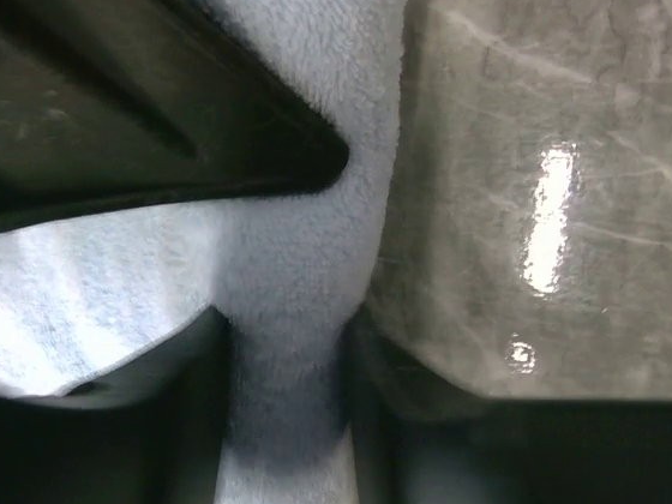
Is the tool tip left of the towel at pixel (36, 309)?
Nope

